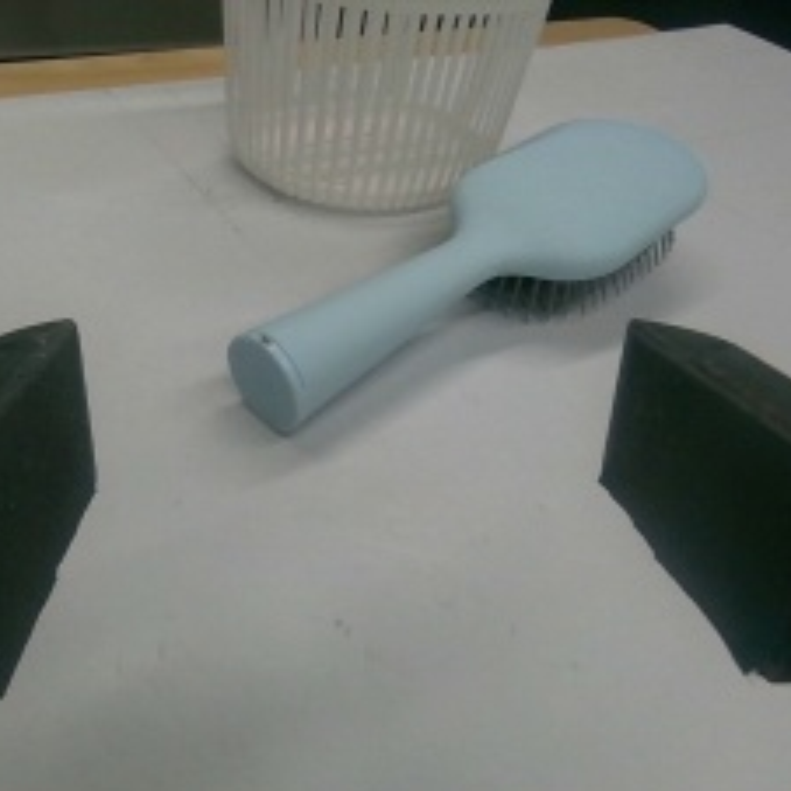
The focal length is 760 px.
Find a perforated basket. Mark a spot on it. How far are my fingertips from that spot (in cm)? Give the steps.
Where the fingertips would meet: pixel (345, 387), depth ≈ 10.8 cm
Perforated basket: pixel (369, 89), depth ≈ 28.7 cm
Forward = object depth − fingertip depth = 28.7 − 10.8 = 17.9 cm
Right of the fingertips ≈ 1.7 cm
Down from the fingertips ≈ -12.1 cm
Total distance = √(forward² + right² + down²) = √(17.9² + 1.7² + (-12.1)²) = 21.7 cm
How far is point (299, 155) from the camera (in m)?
0.310
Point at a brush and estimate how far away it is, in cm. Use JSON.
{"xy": [572, 208], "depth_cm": 27.5}
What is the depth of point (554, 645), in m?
0.185
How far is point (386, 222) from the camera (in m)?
0.327
